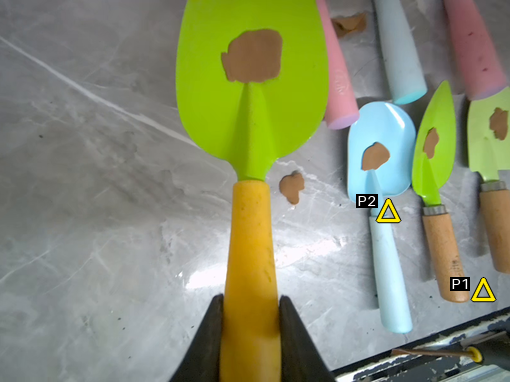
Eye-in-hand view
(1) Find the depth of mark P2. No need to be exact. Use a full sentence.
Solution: From where the picture was taken, mark P2 is about 0.23 m away.
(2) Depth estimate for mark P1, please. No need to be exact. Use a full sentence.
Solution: The camera depth at mark P1 is 0.26 m.
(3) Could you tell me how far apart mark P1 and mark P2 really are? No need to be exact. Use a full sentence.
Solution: Mark P1 and mark P2 are 0.16 m apart.
